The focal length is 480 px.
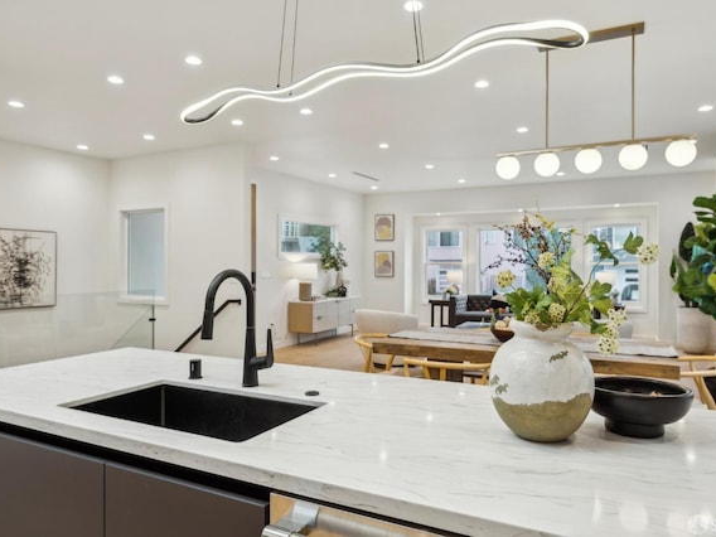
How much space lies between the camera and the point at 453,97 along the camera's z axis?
4181 millimetres

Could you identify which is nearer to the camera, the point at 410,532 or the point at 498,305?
the point at 410,532

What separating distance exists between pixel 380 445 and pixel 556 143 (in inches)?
220

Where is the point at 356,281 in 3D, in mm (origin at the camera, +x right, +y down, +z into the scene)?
(-34, 273, 9933)

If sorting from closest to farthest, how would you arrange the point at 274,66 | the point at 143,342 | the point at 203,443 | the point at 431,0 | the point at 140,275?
the point at 203,443, the point at 431,0, the point at 274,66, the point at 143,342, the point at 140,275

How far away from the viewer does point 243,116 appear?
4.82 metres

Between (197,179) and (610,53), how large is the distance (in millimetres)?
4662

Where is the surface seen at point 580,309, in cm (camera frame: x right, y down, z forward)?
(51, 9, 110)

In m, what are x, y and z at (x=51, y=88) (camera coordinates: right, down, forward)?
(-2.56, -1.50, 4.09)

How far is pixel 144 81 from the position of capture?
388cm

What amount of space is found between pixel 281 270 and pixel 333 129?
3070 millimetres

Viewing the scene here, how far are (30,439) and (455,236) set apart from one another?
363 inches

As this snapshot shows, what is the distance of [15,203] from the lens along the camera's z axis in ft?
19.0

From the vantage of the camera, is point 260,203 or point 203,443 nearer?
point 203,443

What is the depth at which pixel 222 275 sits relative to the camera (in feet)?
5.20

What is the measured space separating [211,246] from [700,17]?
5049 mm

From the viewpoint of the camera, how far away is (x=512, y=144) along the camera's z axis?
5.87 metres

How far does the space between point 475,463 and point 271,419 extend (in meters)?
0.76

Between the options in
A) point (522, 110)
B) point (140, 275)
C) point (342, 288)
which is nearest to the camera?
point (522, 110)

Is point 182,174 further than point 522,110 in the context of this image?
Yes

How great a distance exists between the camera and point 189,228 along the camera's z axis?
6.07 metres

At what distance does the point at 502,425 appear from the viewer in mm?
1224

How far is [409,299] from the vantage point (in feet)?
33.1
